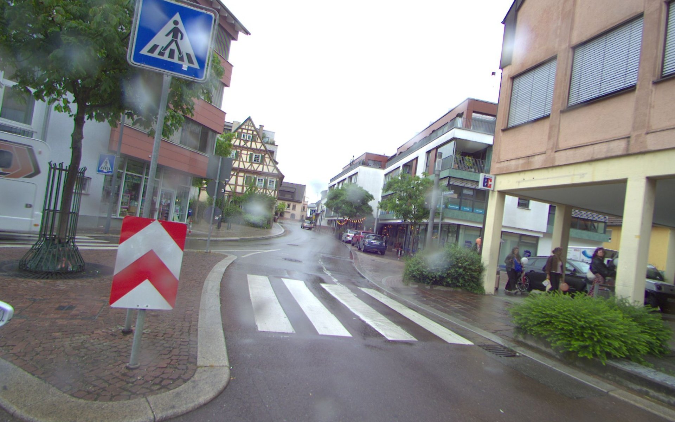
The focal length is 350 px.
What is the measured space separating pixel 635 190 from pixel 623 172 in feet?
1.53

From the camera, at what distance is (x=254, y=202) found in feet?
136

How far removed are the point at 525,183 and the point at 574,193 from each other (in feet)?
4.18

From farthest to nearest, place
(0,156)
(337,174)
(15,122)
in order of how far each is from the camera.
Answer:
1. (337,174)
2. (15,122)
3. (0,156)

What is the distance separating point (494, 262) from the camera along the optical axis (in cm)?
1045

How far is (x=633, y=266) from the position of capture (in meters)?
6.70

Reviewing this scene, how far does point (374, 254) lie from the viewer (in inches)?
1005

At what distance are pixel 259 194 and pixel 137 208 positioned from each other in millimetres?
26667

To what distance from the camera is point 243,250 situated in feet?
47.0

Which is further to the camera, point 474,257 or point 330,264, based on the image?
point 330,264

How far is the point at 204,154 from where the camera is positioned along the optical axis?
24875 mm

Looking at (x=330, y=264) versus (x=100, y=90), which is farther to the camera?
(x=330, y=264)

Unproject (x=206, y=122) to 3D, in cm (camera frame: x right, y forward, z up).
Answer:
(-785, 2063, 558)

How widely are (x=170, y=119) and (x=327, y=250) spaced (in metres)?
15.0

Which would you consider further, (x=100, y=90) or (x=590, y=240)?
(x=590, y=240)

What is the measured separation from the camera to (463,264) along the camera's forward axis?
10392 millimetres

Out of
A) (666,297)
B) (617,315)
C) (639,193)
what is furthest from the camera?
(666,297)

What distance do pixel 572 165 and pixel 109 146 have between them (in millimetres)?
17330

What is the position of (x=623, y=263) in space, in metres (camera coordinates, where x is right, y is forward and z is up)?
(5.62, 6.86, -0.81)

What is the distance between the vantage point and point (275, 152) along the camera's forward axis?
72.5m

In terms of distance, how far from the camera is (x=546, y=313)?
5.46m

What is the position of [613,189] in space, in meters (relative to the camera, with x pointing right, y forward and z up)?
(6.48, 8.18, 0.71)

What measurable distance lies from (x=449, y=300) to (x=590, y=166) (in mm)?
4386
